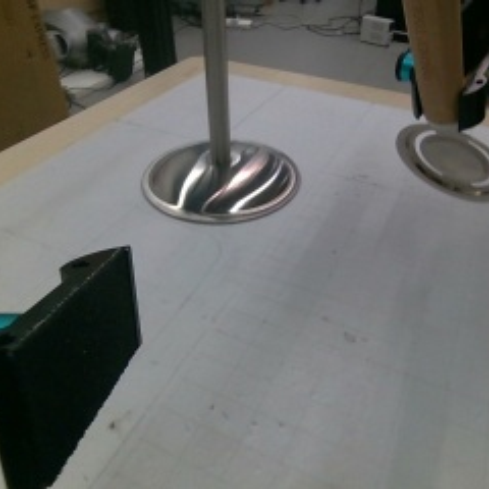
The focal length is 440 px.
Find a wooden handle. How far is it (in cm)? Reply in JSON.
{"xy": [435, 60], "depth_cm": 19.3}
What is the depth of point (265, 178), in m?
0.418
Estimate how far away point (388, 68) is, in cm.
255.3
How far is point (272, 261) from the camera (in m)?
0.340
